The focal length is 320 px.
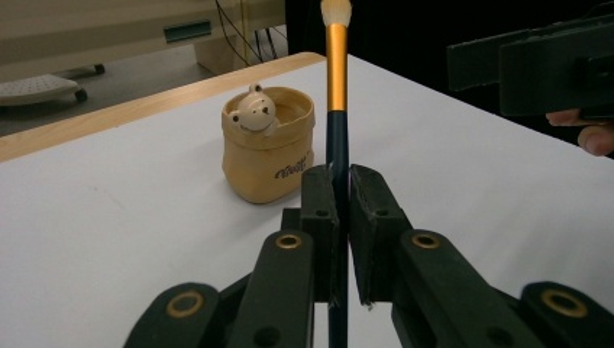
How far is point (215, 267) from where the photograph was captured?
234mm

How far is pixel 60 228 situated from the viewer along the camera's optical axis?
0.255 m

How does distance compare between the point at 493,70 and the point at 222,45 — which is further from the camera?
the point at 222,45

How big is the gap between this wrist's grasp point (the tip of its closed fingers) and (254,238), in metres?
0.158

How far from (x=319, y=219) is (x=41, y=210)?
11.91 inches

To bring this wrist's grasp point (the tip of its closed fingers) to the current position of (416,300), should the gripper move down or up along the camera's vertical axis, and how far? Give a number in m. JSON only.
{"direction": "down", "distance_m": 0.018}

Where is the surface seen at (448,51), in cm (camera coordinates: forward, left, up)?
(16.6, -7.5, 6.5)

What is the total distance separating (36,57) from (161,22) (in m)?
0.445

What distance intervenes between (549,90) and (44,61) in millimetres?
1470

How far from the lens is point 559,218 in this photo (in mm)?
283

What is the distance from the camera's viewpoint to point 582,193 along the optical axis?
311 millimetres

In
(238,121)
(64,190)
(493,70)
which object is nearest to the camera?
(493,70)

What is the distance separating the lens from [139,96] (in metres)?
1.598

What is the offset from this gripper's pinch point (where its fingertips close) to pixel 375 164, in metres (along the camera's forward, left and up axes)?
(0.220, -0.063, 0.018)

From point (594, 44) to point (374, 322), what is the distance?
183 mm

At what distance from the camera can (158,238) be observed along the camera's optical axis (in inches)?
9.90

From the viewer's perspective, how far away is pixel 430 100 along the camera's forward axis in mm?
449

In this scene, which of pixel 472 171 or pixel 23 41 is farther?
pixel 23 41

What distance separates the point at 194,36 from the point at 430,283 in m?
1.544

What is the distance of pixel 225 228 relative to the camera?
10.30 inches

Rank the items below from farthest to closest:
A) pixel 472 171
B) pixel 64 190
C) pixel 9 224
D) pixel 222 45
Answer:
pixel 222 45 > pixel 472 171 > pixel 64 190 > pixel 9 224

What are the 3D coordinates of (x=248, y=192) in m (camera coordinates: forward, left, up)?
(0.271, 0.051, -0.015)

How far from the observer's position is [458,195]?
0.304m

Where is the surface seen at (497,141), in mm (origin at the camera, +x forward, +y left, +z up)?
(378, -230, 40)

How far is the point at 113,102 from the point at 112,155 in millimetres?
1464

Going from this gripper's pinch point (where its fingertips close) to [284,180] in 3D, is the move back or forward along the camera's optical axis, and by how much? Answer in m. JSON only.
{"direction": "forward", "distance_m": 0.159}

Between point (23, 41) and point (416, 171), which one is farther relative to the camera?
point (23, 41)
